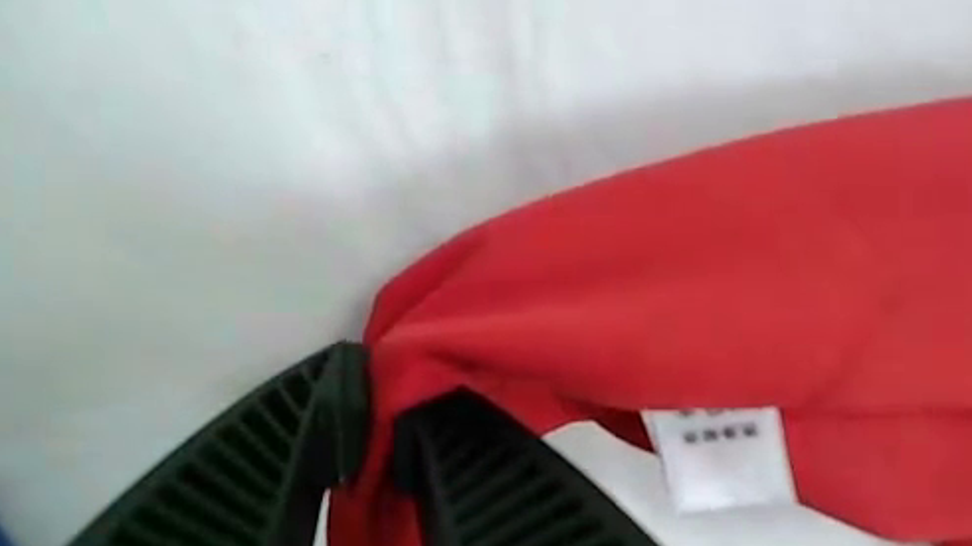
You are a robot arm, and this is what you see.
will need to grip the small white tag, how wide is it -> Looks like 2cm.
